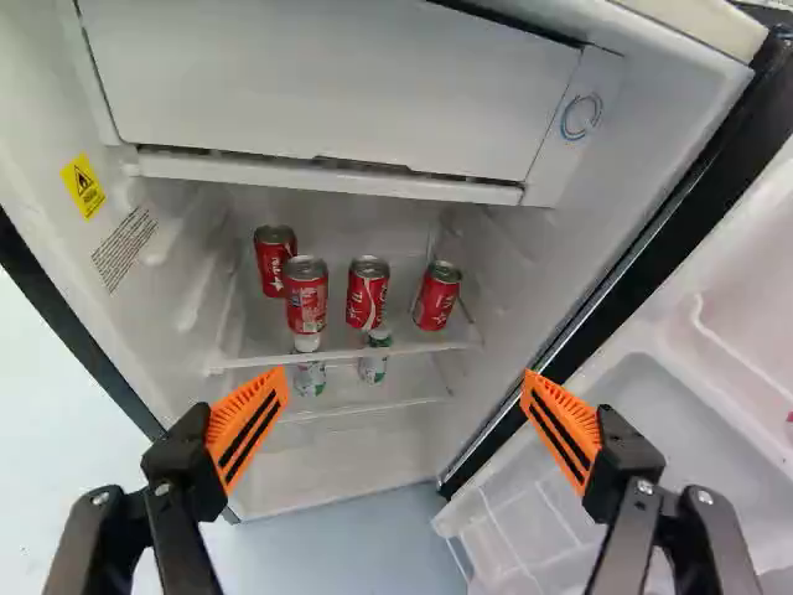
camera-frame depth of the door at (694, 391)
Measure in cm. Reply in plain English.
Relative to the camera, the door at (694, 391) sits at a depth of 19.3 cm.
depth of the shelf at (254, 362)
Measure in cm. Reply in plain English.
Relative to the camera, the shelf at (254, 362) sits at a depth of 38.8 cm.
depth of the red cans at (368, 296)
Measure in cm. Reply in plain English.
Relative to the camera, the red cans at (368, 296) sits at a depth of 41.2 cm.
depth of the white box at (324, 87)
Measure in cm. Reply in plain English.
Relative to the camera, the white box at (324, 87) sits at a depth of 20.0 cm.
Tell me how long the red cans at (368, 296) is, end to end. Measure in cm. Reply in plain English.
The longest side of the red cans at (368, 296) is approximately 11.0 cm.
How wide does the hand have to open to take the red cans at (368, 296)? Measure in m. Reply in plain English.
A gripper closing on the red cans at (368, 296) needs an opening of about 0.052 m.
